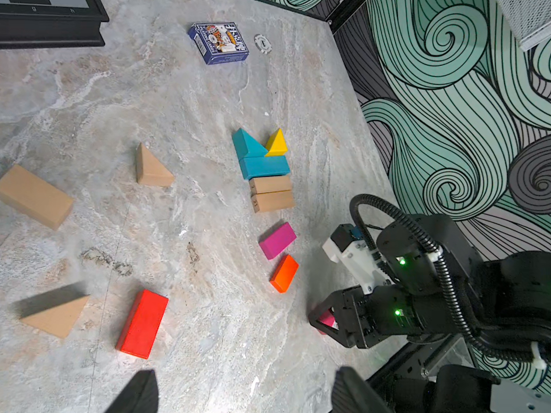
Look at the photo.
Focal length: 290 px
[request] fingertips to the pink-red block seen at column 279, row 240, forward component along the approach axis only? Answer in cm. Leave out the unit.
[reply] 31.5
[request] How far away along the pointing direction is the orange-red rectangular wooden block seen at column 282, row 278 from the gripper fingertips? Answer in cm. Leave out the unit.
[reply] 28.0
[request] How far across, left or right, is the pink-red block seen at column 279, row 240 from the jaws? Answer in cm.
[reply] right by 5.5
